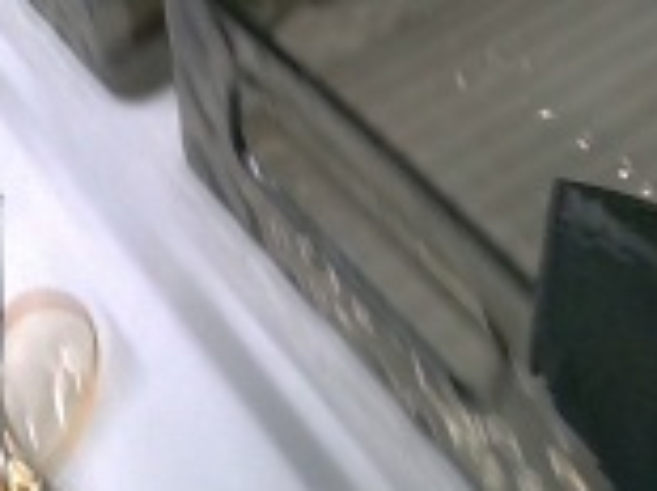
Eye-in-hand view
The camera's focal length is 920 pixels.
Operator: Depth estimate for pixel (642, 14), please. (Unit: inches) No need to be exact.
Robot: Roughly 12 inches.
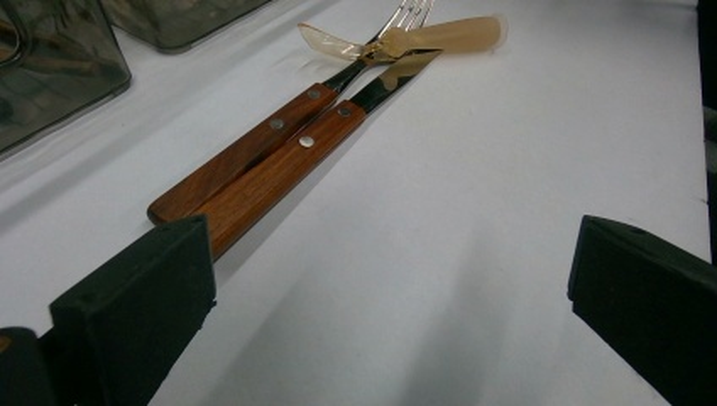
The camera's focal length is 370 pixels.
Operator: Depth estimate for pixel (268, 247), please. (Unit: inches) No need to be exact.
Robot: Roughly 5 inches.
